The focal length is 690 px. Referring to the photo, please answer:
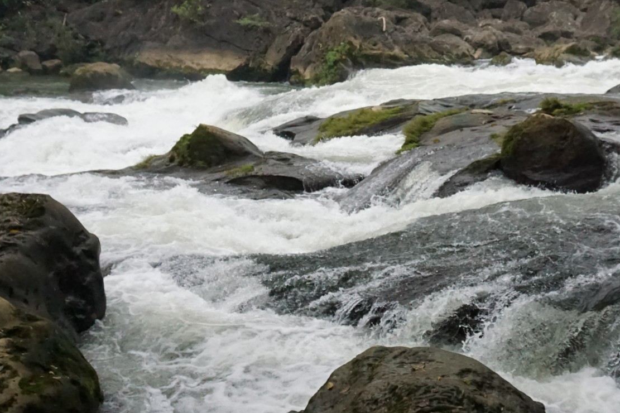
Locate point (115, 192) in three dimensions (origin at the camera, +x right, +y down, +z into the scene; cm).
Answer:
(-261, -20, 981)

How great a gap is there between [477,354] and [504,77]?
1472 centimetres

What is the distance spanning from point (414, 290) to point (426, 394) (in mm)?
2283

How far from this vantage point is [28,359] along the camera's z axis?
13.5 feet

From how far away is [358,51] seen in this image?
21.2m

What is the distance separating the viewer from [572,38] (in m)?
25.0

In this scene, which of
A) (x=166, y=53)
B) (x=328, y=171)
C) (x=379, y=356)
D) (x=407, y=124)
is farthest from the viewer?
(x=166, y=53)

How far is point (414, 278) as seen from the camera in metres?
5.83

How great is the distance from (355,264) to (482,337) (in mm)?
1700

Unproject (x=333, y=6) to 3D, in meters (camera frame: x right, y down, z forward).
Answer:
(1.00, -8.07, 27.70)

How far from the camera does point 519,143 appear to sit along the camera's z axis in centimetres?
824

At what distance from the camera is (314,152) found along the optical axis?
11794 millimetres

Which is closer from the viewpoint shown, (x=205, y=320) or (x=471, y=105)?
(x=205, y=320)

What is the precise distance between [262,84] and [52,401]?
19.6 m

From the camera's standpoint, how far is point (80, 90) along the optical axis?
2031 centimetres

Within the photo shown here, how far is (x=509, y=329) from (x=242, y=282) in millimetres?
2520

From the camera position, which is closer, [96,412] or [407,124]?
[96,412]

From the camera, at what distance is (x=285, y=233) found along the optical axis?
7759 millimetres

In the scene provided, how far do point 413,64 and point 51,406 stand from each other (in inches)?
736

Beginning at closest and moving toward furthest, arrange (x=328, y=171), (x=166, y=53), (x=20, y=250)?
(x=20, y=250) → (x=328, y=171) → (x=166, y=53)

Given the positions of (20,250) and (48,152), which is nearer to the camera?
(20,250)

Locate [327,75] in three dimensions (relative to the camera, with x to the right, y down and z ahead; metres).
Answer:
(0.57, -3.99, 21.04)

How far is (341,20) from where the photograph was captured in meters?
21.9
